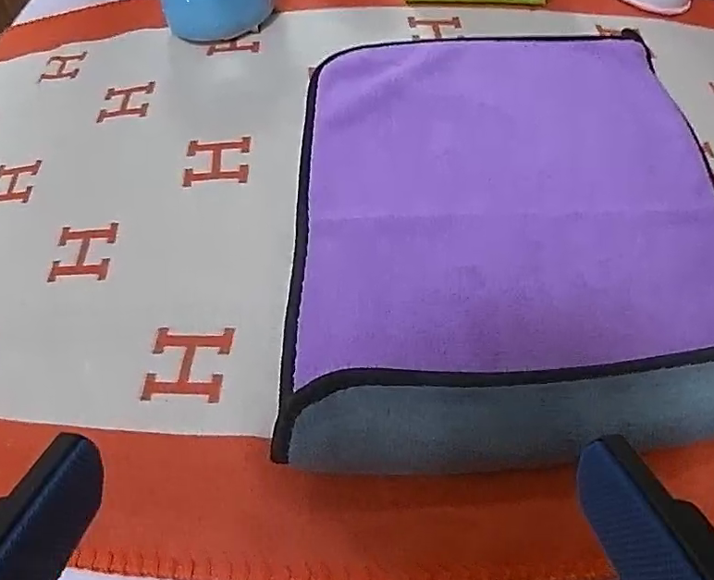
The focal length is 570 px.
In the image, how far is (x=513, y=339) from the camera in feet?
0.99

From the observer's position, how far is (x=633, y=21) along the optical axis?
1.511ft

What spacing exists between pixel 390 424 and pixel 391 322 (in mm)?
63

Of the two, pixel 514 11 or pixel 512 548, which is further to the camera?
pixel 514 11

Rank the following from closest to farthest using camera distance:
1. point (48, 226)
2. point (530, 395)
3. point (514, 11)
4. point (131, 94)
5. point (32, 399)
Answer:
point (530, 395) < point (32, 399) < point (48, 226) < point (131, 94) < point (514, 11)

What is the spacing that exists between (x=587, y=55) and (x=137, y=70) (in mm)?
389

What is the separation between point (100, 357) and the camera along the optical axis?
31.2 cm

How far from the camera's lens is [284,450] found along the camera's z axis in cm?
26.2

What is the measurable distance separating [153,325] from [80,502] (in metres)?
0.23

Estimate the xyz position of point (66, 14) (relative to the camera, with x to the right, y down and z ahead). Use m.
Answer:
(-0.325, -0.310, 0.526)

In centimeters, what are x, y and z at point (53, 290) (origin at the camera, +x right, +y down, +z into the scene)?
(-20.0, 0.1, 33.9)

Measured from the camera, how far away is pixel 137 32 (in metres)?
0.49

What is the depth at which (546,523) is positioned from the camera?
0.26m

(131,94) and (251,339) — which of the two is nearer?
(251,339)

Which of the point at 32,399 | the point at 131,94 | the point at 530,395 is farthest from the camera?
the point at 131,94

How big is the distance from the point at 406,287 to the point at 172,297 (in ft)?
0.46

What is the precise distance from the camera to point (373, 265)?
330mm

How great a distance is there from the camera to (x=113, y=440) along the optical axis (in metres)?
0.29

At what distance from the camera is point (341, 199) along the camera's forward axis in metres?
0.35

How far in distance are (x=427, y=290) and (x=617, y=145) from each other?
0.612 ft

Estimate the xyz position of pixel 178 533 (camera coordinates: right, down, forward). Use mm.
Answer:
(-89, 124, 260)

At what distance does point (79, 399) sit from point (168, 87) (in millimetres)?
270
